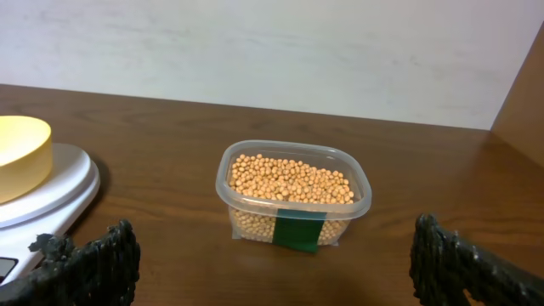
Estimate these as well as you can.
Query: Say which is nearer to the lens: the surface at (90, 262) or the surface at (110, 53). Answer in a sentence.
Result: That's the surface at (90, 262).
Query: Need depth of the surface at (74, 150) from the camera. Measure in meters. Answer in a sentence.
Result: It's 0.349 m away.
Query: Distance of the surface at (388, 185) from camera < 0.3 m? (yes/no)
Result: No.
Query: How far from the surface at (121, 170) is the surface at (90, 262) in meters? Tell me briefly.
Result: Around 0.350 m.
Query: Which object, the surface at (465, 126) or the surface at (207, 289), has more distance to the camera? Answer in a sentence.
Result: I'd go with the surface at (465, 126).
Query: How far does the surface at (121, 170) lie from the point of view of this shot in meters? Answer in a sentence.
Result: I'd estimate 0.387 m.
